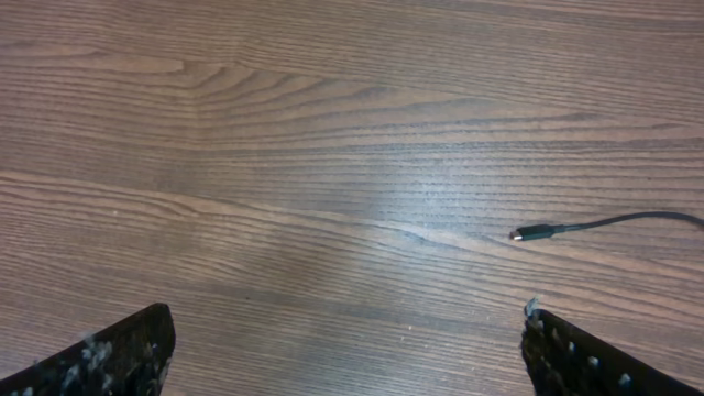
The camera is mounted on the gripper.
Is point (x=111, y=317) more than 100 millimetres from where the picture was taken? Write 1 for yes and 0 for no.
1

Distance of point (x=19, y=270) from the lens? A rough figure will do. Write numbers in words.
three hundred ten millimetres

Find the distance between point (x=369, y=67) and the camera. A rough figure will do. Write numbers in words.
three hundred twenty-four millimetres

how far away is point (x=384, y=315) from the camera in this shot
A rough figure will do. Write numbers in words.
two hundred ninety-seven millimetres

